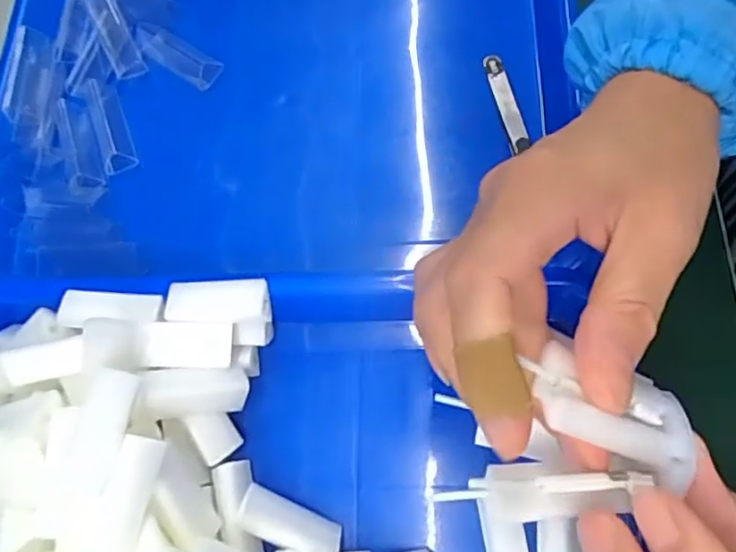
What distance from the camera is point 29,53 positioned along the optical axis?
35.5 centimetres

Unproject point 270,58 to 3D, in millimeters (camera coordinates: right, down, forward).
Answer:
(-59, -131, 360)

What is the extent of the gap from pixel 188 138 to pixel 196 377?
14.9 centimetres

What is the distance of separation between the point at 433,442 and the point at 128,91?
266 millimetres

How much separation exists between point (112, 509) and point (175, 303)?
0.295 feet

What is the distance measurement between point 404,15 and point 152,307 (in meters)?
0.222

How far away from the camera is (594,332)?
0.178m

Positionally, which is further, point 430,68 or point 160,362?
point 430,68

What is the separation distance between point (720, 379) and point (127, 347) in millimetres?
272

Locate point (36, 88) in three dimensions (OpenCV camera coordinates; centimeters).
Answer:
(-19.1, -10.8, 35.1)

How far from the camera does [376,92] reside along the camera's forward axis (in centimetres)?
34.4

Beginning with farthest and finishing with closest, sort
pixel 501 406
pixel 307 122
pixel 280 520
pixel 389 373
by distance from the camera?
1. pixel 307 122
2. pixel 389 373
3. pixel 280 520
4. pixel 501 406

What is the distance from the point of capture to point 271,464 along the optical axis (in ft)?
0.968

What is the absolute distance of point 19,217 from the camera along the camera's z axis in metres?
0.330

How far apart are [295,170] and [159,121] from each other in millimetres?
90

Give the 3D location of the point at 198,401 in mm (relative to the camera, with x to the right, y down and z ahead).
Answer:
(-73, 53, 269)

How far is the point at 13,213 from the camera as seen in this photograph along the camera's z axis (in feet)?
1.085

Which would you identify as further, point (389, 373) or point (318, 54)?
point (318, 54)

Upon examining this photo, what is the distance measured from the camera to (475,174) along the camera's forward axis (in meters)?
0.321

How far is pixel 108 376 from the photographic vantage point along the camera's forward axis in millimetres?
244

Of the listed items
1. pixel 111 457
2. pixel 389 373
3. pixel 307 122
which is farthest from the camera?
pixel 307 122

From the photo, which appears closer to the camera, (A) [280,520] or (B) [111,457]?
(B) [111,457]

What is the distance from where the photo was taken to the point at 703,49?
0.203m
